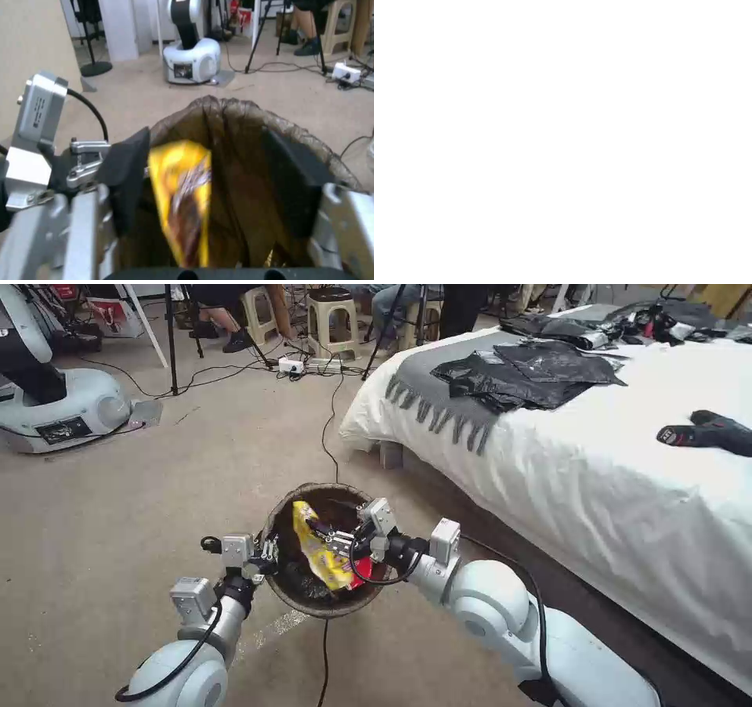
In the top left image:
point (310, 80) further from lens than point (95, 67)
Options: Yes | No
No
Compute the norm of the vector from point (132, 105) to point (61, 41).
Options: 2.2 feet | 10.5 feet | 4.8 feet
2.2 feet
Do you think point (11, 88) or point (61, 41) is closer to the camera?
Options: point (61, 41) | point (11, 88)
point (11, 88)
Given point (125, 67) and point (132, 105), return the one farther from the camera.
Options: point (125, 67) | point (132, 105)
point (125, 67)
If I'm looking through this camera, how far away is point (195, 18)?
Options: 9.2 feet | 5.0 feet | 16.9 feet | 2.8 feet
5.0 feet
